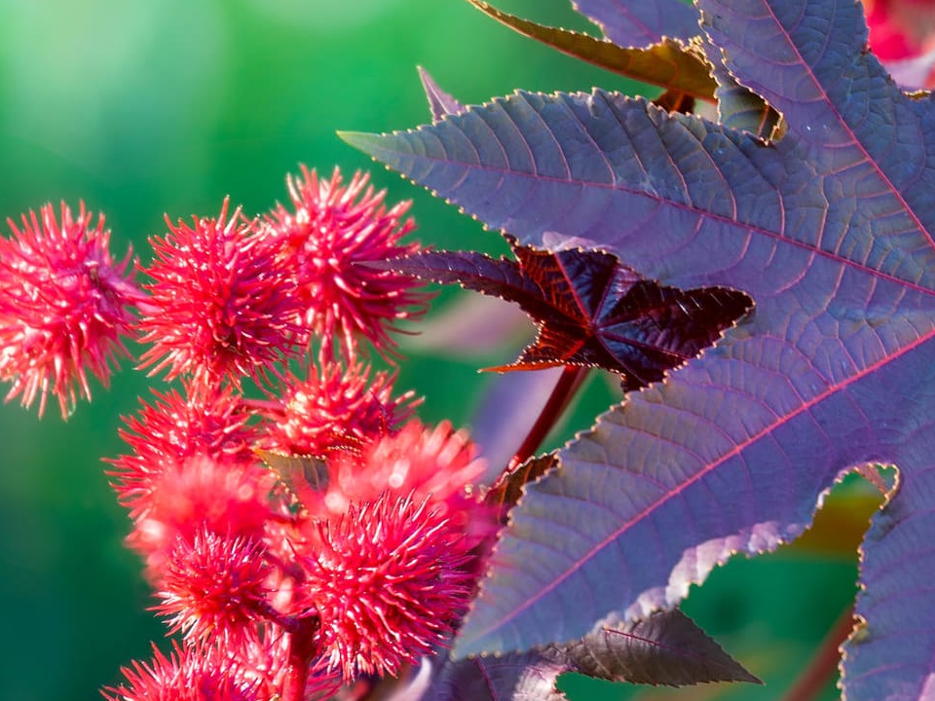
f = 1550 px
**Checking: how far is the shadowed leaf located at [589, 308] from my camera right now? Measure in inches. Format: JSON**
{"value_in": 9.1}

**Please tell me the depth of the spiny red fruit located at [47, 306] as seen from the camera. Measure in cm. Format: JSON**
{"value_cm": 23.1}

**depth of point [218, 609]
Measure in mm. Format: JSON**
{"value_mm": 210}

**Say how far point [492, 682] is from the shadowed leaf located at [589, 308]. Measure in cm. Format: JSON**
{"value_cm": 5.7}

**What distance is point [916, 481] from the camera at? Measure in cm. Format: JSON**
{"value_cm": 21.3}

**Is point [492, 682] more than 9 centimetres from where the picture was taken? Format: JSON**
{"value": true}

